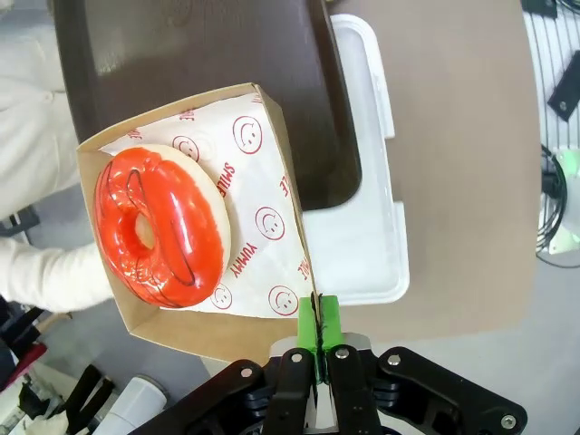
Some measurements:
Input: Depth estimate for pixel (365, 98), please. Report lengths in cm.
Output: Depth: 43.2 cm.
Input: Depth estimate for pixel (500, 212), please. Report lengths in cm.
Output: Depth: 45.6 cm.
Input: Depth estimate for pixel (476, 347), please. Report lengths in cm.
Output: Depth: 140.2 cm.
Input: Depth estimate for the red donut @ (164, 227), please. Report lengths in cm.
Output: Depth: 14.8 cm.
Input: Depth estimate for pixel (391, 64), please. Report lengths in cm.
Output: Depth: 41.2 cm.
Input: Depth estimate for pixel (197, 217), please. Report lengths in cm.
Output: Depth: 14.7 cm.
